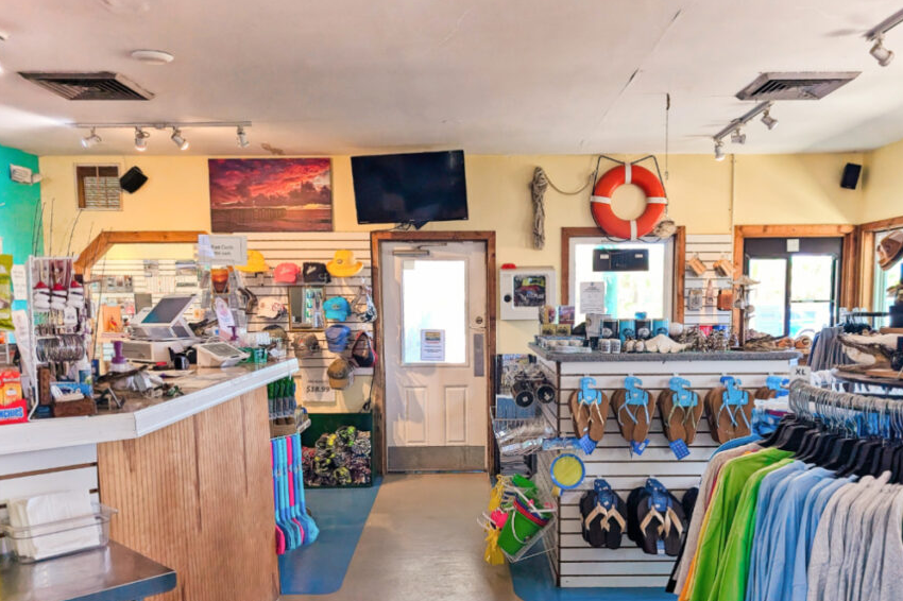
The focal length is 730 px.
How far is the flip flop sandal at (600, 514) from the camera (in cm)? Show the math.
Endpoints: (599, 478), (606, 548)
Real span: about 36.3 cm
Span in the image = sqrt((606 - 599)^2 + (548 - 478)^2) = 70 px
Distance from the camera = focal length * real span / span in the image = 730 * 36.3 / 70 = 378.6 cm
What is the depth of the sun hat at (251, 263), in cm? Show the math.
Endpoints: (235, 266), (268, 266)
Real span: about 29.2 cm
Span in the image = 268 - 235 = 33 px
Distance from the camera = focal length * real span / span in the image = 730 * 29.2 / 33 = 645.9 cm
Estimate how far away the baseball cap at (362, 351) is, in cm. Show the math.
Endpoints: (362, 331), (362, 368)
Real span: about 32.4 cm
Span in the image = 368 - 331 = 37 px
Distance from the camera = focal length * real span / span in the image = 730 * 32.4 / 37 = 639.2 cm
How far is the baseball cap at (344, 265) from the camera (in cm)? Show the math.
Endpoints: (326, 265), (363, 265)
Real span: about 32.4 cm
Span in the image = 363 - 326 = 37 px
Distance from the camera = focal length * real span / span in the image = 730 * 32.4 / 37 = 639.2 cm
